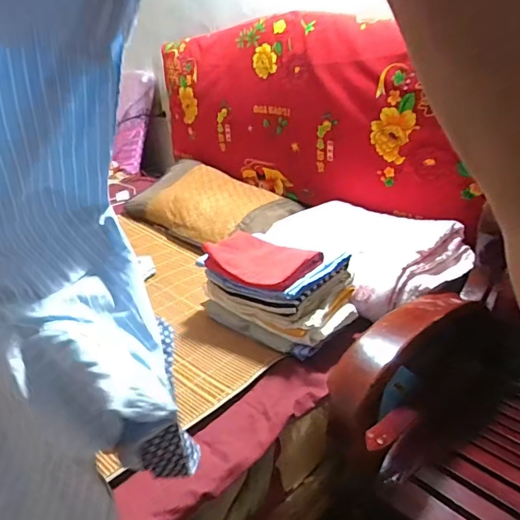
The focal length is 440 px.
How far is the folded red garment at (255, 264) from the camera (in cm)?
92.8
